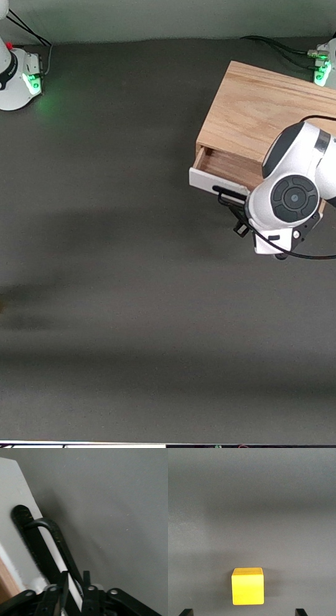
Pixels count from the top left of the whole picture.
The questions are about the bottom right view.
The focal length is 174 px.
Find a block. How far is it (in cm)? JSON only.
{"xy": [248, 586], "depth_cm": 26.9}
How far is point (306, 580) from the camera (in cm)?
32.2
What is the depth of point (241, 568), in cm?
31.2
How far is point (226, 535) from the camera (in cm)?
30.8
